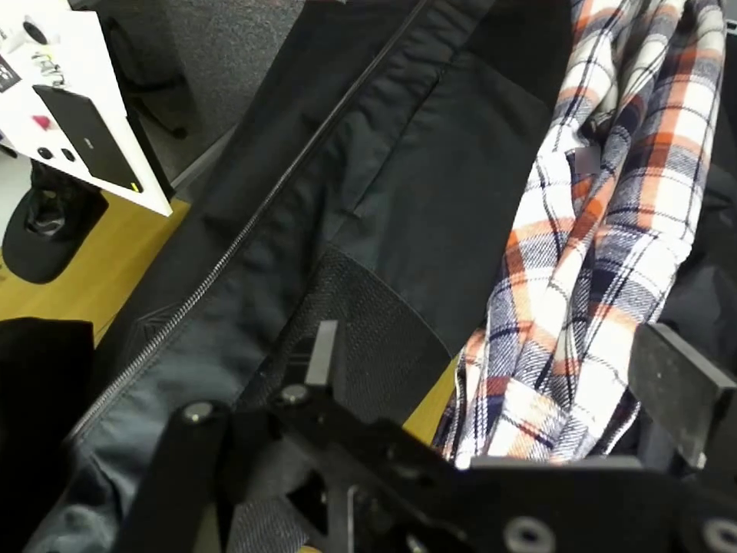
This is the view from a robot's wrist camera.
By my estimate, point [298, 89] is 15.7 inches from the camera.
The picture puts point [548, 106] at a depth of 16.4 inches.
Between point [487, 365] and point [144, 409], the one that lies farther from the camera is point [487, 365].
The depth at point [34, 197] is 95.8 inches.
